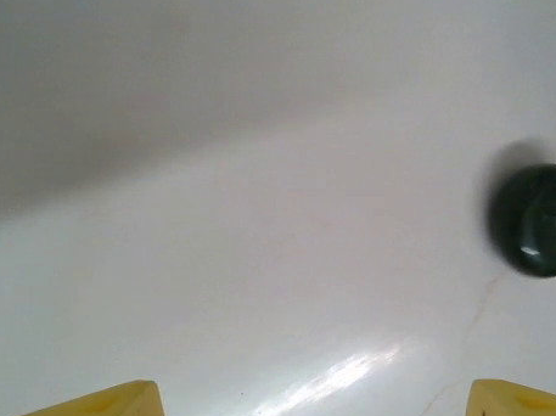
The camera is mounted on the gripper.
Query: Compute the depth difference, the spot at column 291, row 274 minus the spot at column 13, row 22. Report lengths in metres.
Result: 0.032 m.
Query: How much more remote from the camera is the spot at column 509, row 48 than the spot at column 54, row 279? Report lengths in metres.
Result: 0.051 m.
Query: Estimate the distance from the camera to the spot at column 183, row 268. Report lengths in metres.
Result: 0.162 m.
Query: Guess how far the spot at column 96, row 223 is from the lens. Report lengths in metres.
Result: 0.153 m.
Query: Range to the spot at column 253, row 135? Report lengths in metres.
Result: 0.167 m.
